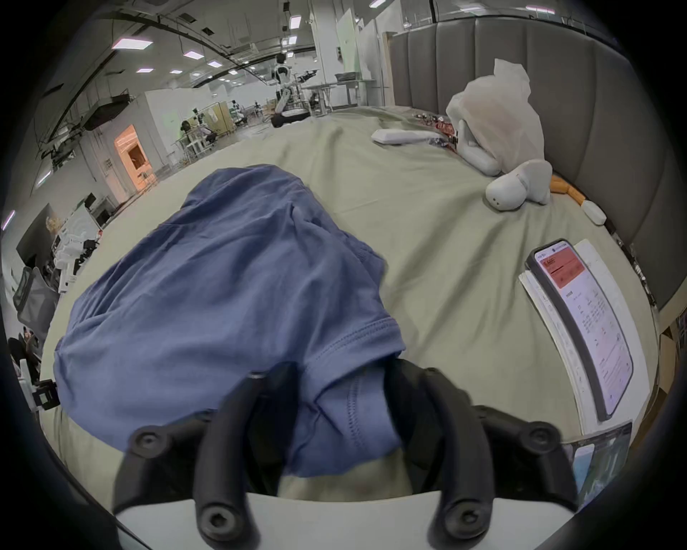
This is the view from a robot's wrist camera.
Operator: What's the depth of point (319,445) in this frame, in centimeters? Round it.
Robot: About 8 centimeters.
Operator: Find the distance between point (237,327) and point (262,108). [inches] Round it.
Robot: About 286 inches.
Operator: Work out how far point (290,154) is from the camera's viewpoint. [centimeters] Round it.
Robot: About 32 centimeters.
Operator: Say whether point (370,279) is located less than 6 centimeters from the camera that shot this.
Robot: No.
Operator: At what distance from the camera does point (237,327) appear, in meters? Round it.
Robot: About 0.12 meters.
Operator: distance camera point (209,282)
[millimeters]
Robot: About 147 millimeters.
